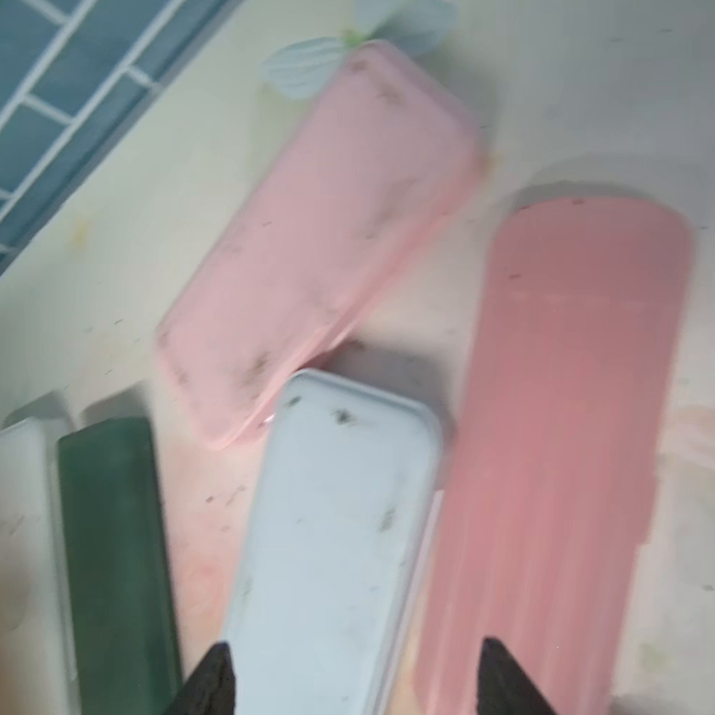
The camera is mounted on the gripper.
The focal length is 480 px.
lateral gap from the jaws to the pink pencil case at (377,168): right 1.4 cm
lateral gap from the jaws to the dark green case at (106,465): left 15.3 cm
Own-frame vertical end effector shift toward the pink pencil case at (377,168): up
